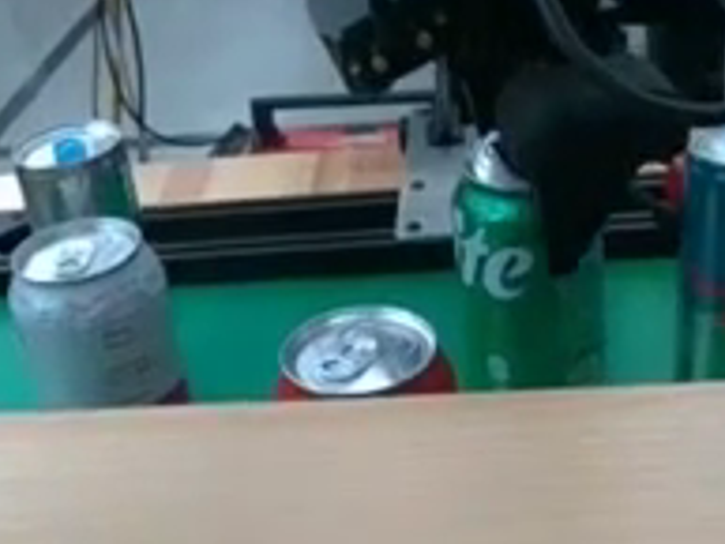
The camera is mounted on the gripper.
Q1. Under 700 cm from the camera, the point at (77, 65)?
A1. yes

